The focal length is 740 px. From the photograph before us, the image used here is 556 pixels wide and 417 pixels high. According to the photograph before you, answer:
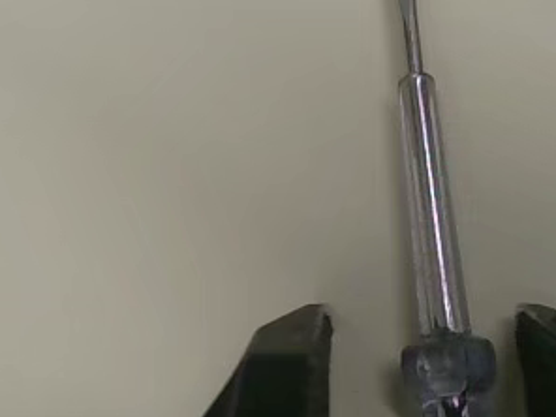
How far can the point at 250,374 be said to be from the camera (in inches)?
3.08

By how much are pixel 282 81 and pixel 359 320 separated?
0.04 m

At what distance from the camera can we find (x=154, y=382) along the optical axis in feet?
0.33

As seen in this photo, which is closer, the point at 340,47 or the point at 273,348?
the point at 273,348

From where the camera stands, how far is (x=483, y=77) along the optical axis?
109 mm

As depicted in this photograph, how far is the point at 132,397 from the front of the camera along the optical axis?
0.10 m

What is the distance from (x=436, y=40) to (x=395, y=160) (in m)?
0.02

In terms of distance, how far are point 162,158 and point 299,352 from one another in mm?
40

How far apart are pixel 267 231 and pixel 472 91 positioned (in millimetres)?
37

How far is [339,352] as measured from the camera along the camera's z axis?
0.327 feet

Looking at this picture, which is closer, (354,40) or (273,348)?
(273,348)

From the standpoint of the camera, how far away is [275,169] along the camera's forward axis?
108 mm

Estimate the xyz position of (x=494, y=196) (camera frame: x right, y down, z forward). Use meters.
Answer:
(0.031, -0.002, 0.104)

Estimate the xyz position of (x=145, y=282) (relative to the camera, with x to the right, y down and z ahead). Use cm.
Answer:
(-1.8, 1.0, 10.4)

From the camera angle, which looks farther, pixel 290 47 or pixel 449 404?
pixel 290 47

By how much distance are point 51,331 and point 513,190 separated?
6.7cm

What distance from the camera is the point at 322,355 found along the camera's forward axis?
0.280ft

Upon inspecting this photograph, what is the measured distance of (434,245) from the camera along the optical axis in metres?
0.10

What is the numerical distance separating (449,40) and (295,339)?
0.175 ft

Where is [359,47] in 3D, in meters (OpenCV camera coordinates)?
(0.012, -0.024, 0.112)

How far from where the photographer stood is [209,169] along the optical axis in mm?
108
